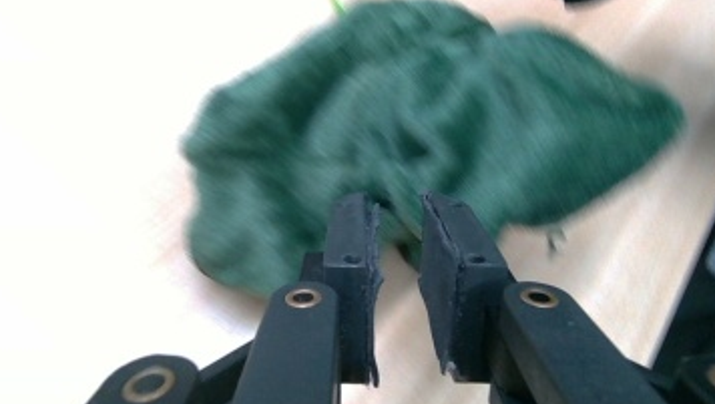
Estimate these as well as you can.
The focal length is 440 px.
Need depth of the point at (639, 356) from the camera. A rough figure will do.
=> Approximately 19 centimeters.
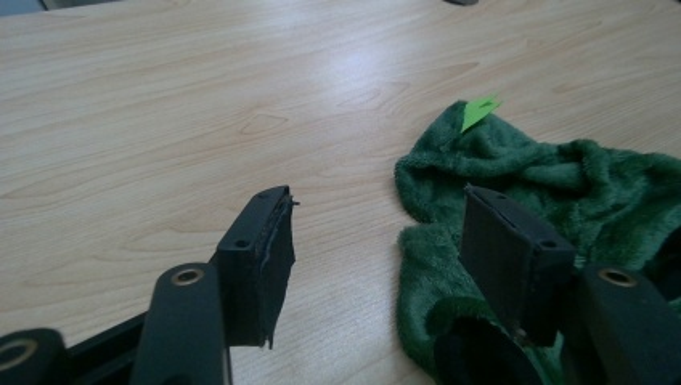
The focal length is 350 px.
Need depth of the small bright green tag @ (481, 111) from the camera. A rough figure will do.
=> Approximately 20 centimeters.
